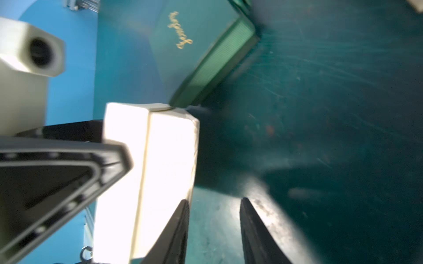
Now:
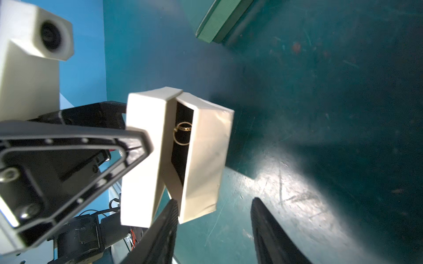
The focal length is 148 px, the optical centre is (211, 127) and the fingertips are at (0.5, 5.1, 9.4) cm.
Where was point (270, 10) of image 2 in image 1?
[244, 86]
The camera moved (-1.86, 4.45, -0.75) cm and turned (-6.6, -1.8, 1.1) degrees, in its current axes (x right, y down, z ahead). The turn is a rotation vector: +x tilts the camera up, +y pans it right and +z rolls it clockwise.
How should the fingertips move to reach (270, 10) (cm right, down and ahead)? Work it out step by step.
Match in image 1: (244, 86)
Lens distortion: small, but non-square pixels can throw off triangulation
Estimated depth ≈ 12.2 cm
Right of the camera ≈ 4.9 cm
Down from the camera ≈ -8.9 cm
From the fingertips = (right, down, depth) − fingertips = (4.9, -8.9, 12.2) − (0.5, 5.1, 9.4) = (4.4, -14.0, 2.8) cm
Would closing now pinch that exact spot? no
